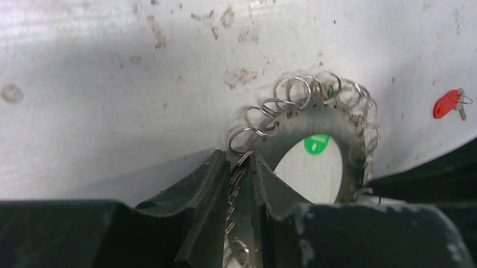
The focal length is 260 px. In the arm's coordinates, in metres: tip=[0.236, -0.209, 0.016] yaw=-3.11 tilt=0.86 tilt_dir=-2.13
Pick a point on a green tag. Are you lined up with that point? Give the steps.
Green tag: pixel (316, 142)
Spot straight below the gripper: (230, 151)
Error right in the picture ≈ 0.074 m
Error up in the picture ≈ -0.005 m (as if seen from straight overhead; perspective puts the point's pixel above the landing spot)
Picture right, in the arm's axes = (cos(yaw), sin(yaw)) = (cos(-3.11), sin(-3.11)) = (-1.000, -0.032)
Picture up, in the arm's axes = (-sin(yaw), cos(yaw)) = (0.032, -1.000)
Move = error right · picture right + error up · picture up = 0.074 · (-1.000, -0.032) + (-0.005) · (0.032, -1.000) = (-0.074, 0.003) m
New position = tip + move = (0.236, -0.209) + (-0.074, 0.003) = (0.162, -0.206) m
Length of the move = √((-0.074)² + 0.003²) = 0.074 m
Lined up (within 0.02 m)? 0.074 ≥ 0.02, so no
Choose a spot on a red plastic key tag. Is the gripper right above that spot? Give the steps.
Red plastic key tag: pixel (447, 103)
Spot straight below the gripper: (230, 151)
Error right in the picture ≈ 0.277 m
Error up in the picture ≈ 0.013 m
Picture right, in the arm's axes = (cos(yaw), sin(yaw)) = (cos(-3.11), sin(-3.11)) = (-1.000, -0.032)
Picture up, in the arm's axes = (-sin(yaw), cos(yaw)) = (0.032, -1.000)
Move = error right · picture right + error up · picture up = 0.277 · (-1.000, -0.032) + 0.013 · (0.032, -1.000) = (-0.277, -0.022) m
New position = tip + move = (0.236, -0.209) + (-0.277, -0.022) = (-0.041, -0.231) m
Length of the move = √((-0.277)² + (-0.022)²) = 0.278 m
Lined up (within 0.02 m)? 0.278 ≥ 0.02, so no
